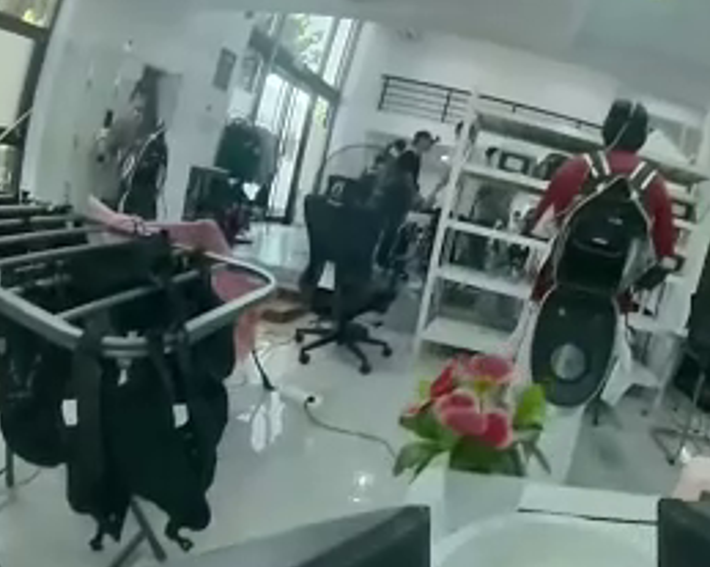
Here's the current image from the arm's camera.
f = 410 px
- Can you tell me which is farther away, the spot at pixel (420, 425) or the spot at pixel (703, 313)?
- the spot at pixel (703, 313)
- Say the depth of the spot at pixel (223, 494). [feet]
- 4.8 ft
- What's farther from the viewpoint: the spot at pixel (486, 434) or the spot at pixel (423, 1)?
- the spot at pixel (423, 1)
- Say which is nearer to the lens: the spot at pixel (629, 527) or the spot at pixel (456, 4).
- the spot at pixel (629, 527)
